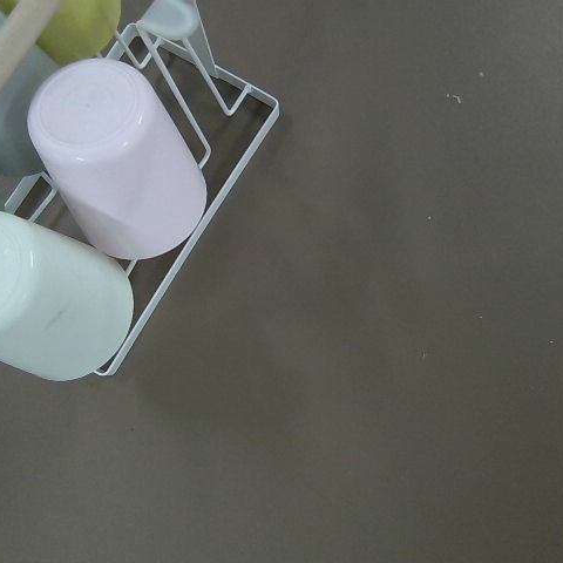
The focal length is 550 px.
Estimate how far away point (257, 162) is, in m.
0.40
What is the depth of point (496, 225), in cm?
37.8
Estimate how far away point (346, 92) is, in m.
0.40
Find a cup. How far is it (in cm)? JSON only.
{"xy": [114, 151], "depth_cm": 23.3}
